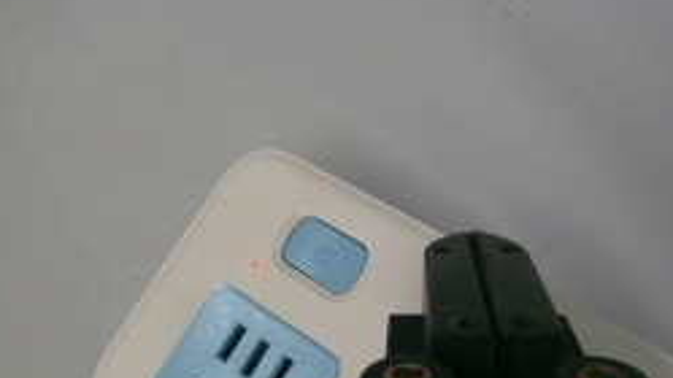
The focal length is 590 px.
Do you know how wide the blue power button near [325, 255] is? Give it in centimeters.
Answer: 1.1 cm.
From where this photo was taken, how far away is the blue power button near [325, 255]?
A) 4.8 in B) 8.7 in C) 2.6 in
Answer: A)
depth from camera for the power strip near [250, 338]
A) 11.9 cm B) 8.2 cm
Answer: A)
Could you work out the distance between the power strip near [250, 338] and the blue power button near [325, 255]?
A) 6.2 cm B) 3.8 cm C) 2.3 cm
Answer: C)
